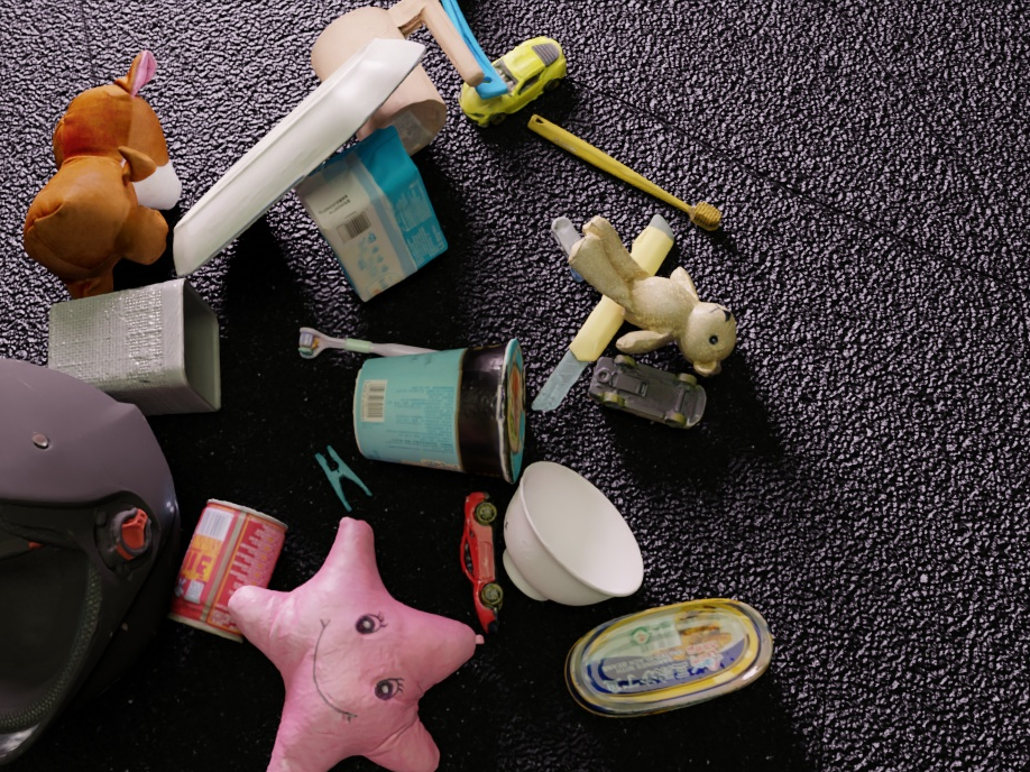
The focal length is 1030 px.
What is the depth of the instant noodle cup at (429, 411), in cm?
79.6
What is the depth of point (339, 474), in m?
0.818
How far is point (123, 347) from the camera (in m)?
0.783
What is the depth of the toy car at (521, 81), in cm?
91.7
